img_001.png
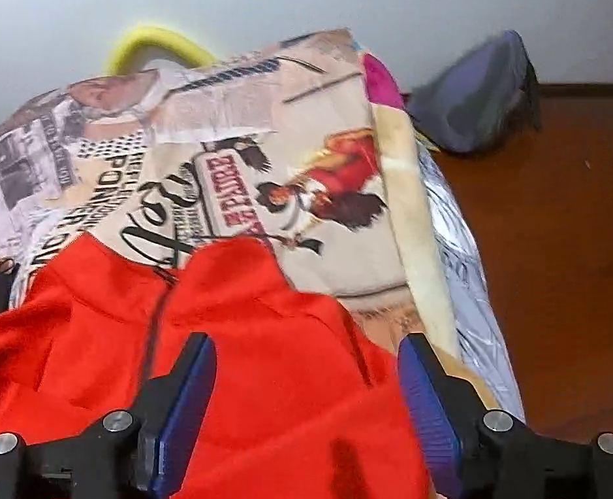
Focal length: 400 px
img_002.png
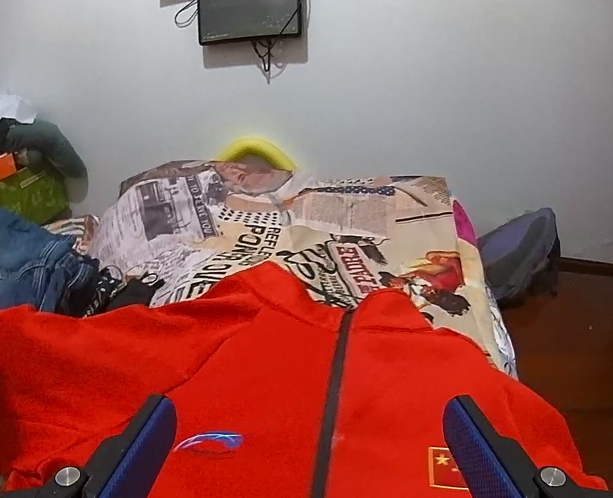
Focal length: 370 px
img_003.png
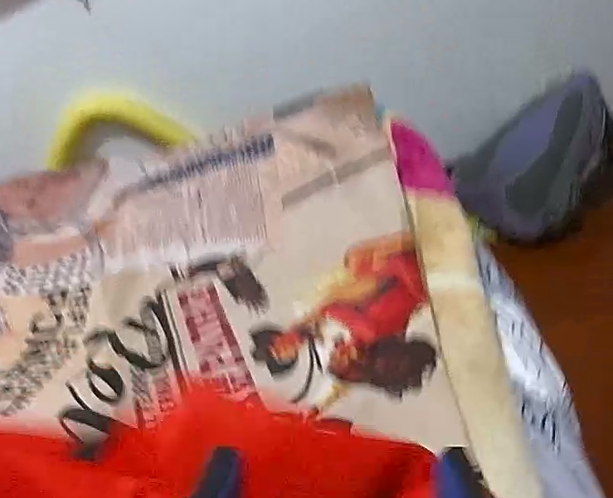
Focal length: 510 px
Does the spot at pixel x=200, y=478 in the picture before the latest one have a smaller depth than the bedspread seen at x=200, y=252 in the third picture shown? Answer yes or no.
Yes.
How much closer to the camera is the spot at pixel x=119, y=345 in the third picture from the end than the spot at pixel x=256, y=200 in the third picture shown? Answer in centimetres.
26.3cm.
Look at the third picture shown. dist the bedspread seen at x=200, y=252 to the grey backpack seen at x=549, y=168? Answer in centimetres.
90.5cm.
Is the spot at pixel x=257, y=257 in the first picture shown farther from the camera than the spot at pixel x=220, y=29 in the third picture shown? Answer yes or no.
No.
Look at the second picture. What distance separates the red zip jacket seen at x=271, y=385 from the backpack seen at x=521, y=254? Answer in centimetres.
126.7cm.
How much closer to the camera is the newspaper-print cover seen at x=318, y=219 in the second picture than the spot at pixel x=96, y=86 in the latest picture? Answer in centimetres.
49.8cm.
